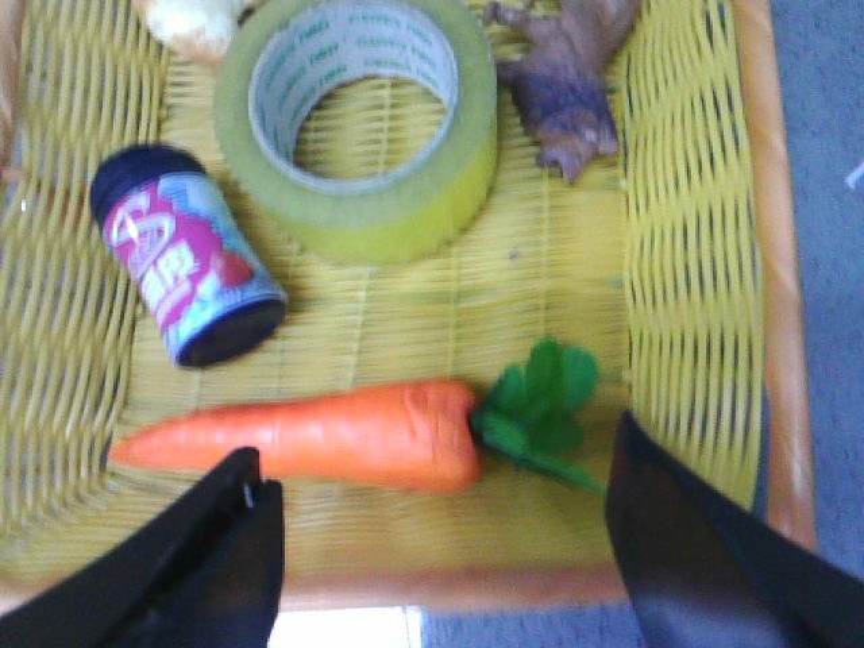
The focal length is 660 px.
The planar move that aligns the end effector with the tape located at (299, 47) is 5.8 cm left and 7.5 cm up.
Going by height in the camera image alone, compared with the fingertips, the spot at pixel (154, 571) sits lower.
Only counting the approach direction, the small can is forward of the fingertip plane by 12.8 cm.
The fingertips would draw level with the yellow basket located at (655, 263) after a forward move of 16.6 cm.
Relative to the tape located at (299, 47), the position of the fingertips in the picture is lower.
